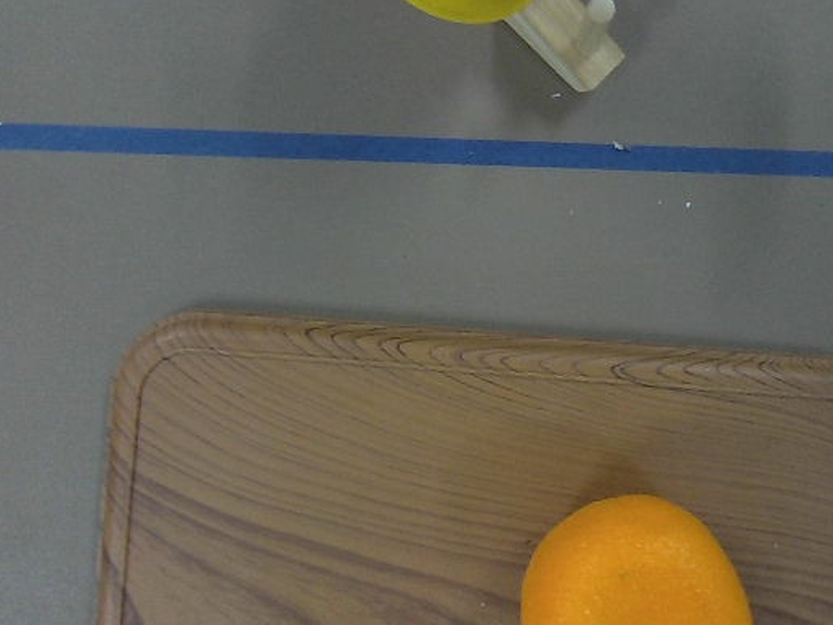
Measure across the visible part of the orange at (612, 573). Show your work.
Real size ~ 7.0 cm
Edge pixels: (525, 573), (737, 573)
Apparent size = 737 - 525 = 212 px
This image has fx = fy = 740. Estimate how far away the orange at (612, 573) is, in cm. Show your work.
Distance from the camera = focal length * real size / apparent size = 740 * 7.0 / 212 = 24.4 cm
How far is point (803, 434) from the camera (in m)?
0.283
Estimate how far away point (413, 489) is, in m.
0.278
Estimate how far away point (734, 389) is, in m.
0.282
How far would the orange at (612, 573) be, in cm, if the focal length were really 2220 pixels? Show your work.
Distance from the camera = focal length * real size / apparent size = 2220 * 7.0 / 212 = 73.3 cm
